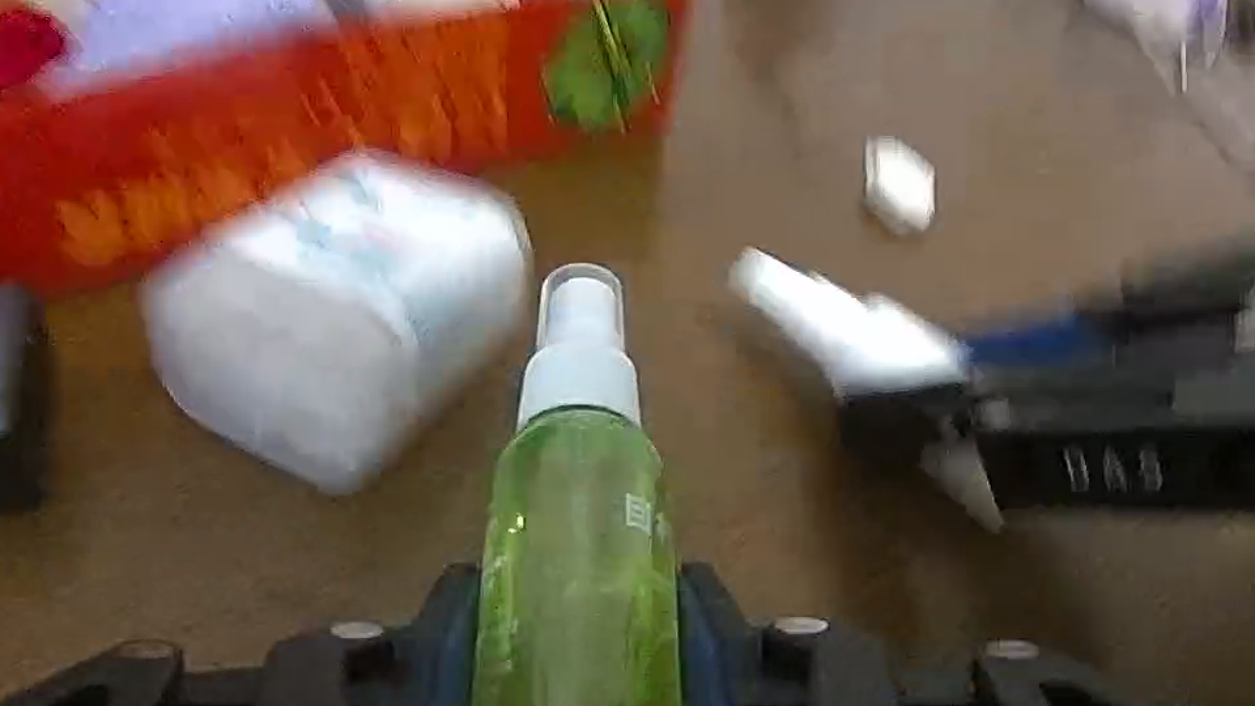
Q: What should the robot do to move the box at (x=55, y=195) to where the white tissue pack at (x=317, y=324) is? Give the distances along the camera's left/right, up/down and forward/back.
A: right by 3.5 in / down by 1.5 in / back by 1.4 in
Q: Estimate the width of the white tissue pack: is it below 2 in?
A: no
